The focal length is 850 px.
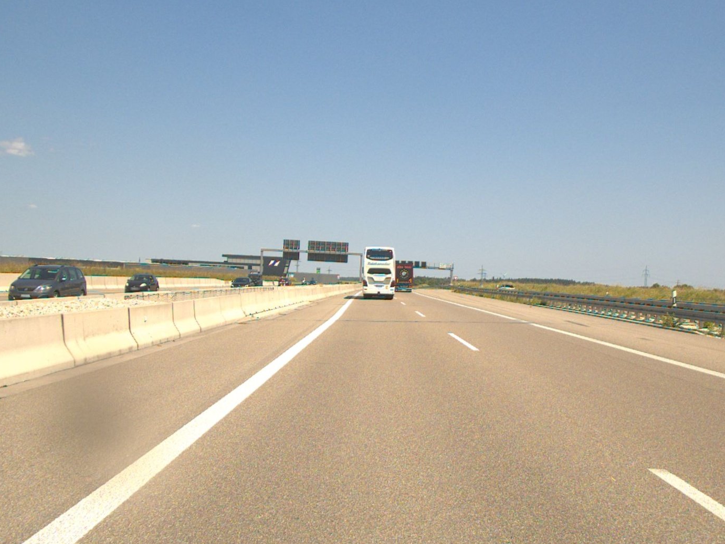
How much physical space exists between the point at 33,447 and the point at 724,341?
66.9 ft

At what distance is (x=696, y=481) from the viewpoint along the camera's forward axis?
6.55 meters

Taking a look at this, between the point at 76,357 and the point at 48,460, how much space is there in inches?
295

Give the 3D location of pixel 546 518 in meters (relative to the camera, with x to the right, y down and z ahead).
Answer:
(1.21, 1.55, 5.54)

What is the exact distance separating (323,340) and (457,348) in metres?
3.80

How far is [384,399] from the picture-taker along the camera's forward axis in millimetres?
11150

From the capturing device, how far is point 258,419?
9474mm

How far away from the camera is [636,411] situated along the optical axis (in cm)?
1024

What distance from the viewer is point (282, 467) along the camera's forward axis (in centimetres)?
707

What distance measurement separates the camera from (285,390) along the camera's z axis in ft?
39.1

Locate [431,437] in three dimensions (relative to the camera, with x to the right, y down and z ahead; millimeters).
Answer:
(690, 1578, 8460)

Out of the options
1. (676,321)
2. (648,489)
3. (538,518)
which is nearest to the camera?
(538,518)

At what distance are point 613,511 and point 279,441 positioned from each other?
3582mm

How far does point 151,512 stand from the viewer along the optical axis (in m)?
5.69

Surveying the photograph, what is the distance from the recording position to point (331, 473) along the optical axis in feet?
22.4

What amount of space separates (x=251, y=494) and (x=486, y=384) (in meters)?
7.12

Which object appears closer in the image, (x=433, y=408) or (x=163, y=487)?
(x=163, y=487)

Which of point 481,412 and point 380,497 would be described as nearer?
point 380,497

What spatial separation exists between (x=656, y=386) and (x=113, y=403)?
7.83 m

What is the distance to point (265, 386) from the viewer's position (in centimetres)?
1231

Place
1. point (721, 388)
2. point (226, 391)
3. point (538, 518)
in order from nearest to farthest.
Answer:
point (538, 518)
point (226, 391)
point (721, 388)

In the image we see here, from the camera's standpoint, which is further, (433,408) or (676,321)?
(676,321)

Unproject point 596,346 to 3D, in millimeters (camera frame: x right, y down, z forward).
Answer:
(5724, 1737, 20490)
